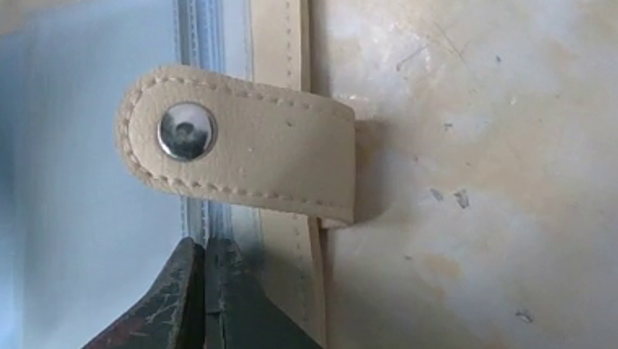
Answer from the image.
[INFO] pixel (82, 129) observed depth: 0.178m
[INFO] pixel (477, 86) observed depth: 0.129m
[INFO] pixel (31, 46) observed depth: 0.195m
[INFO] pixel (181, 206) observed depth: 0.157m
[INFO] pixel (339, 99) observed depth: 0.144m
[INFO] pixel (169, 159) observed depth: 0.115m
